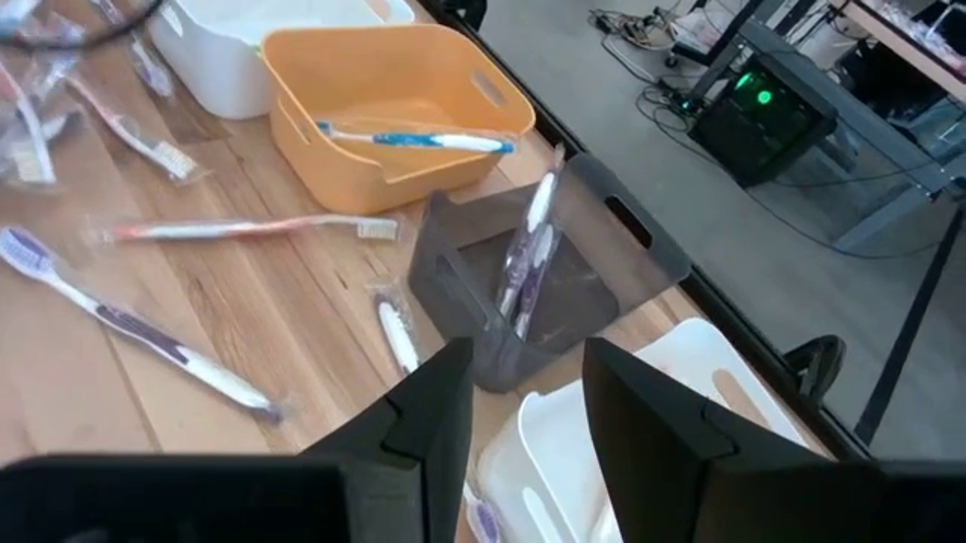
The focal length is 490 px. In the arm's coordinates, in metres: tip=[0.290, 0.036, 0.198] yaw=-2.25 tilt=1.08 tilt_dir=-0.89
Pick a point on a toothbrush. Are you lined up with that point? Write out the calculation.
Toothbrush: pixel (32, 258)
Where the gripper would land, going straight down: (362, 539)
Error right in the picture ≈ -0.212 m
Error up in the picture ≈ 0.129 m
Picture right, in the arm's axes = (cos(yaw), sin(yaw)) = (cos(-2.25), sin(-2.25)) = (-0.628, -0.778)
Picture up, in the arm's axes = (-sin(yaw), cos(yaw)) = (0.778, -0.628)
Move = error right × picture right + error up × picture up = -0.212 × (-0.628, -0.778) + 0.129 × (0.778, -0.628) = (0.233, 0.084) m
Goal = tip + move = (0.290, 0.036) + (0.233, 0.084) = (0.523, 0.120) m
Length of the move = √(0.233² + 0.084²) = 0.248 m
Lined up (within 0.02 m)? 0.248 ≥ 0.02, so no
